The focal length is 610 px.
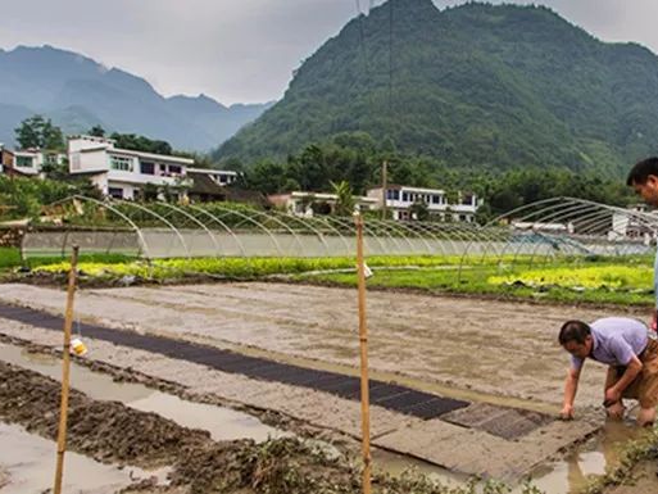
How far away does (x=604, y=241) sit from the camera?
3273 cm

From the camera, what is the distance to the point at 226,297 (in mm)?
13719

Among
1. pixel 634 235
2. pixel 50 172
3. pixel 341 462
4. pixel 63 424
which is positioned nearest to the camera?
pixel 63 424

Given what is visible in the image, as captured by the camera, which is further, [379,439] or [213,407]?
[213,407]

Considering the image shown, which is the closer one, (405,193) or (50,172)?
(50,172)

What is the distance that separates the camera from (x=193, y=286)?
16.0m

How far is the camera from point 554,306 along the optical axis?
40.5ft

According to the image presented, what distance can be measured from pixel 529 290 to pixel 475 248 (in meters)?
19.2

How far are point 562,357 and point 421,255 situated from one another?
71.0ft

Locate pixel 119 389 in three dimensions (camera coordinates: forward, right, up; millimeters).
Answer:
(5674, -1938, -1321)

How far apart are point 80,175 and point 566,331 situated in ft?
161

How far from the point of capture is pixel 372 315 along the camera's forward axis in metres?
11.2

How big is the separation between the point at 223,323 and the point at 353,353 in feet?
10.0

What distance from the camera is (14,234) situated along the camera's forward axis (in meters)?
24.7

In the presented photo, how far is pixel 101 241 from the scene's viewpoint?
22.0 metres

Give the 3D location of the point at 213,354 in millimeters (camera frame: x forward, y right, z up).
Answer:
(7263, -1374, -1284)

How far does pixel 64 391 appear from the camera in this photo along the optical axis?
10.9 ft

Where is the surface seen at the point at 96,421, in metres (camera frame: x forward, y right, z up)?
(4.57, -1.73, -1.30)

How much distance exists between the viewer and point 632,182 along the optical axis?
362 centimetres

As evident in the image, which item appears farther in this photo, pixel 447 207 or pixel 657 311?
pixel 447 207

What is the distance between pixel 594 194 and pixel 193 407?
5613cm

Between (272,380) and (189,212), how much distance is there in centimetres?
1833

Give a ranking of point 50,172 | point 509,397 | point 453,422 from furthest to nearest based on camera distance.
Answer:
point 50,172, point 509,397, point 453,422
